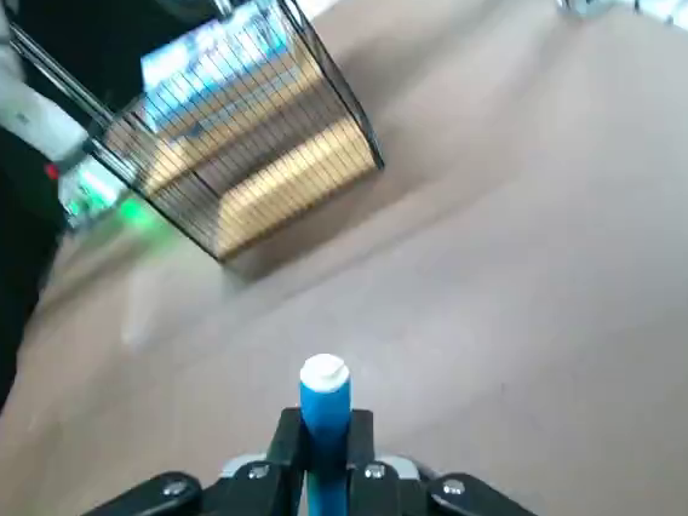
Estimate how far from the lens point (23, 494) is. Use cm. It's roughly 64.7 cm from the lens.
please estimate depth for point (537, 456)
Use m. The camera is 0.334 m from point (537, 456).
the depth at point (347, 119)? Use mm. Looks like 761 mm.
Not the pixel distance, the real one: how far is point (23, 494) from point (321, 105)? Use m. Around 0.747 m.
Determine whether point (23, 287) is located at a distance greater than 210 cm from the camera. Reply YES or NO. NO
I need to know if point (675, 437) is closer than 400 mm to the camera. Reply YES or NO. YES
